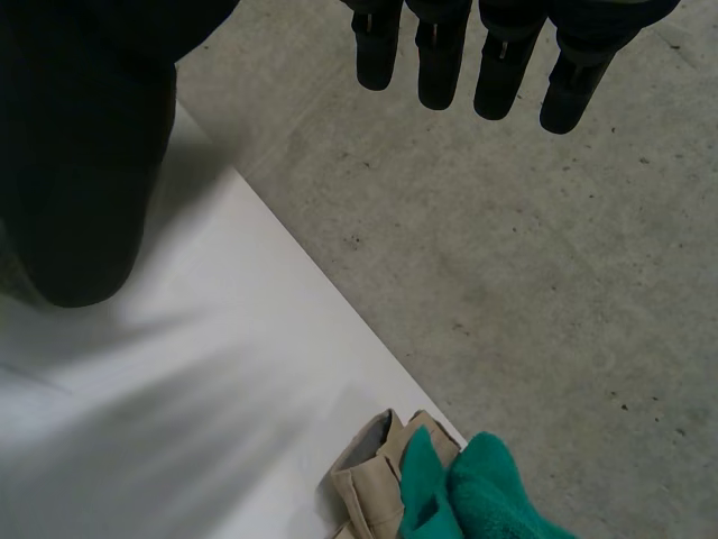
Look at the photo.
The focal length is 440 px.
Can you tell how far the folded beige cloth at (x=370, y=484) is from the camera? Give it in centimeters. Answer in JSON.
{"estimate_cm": 29.1}
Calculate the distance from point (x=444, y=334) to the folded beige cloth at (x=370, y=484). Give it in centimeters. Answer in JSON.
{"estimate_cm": 40.5}
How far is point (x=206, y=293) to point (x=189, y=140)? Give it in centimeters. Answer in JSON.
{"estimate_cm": 35.3}
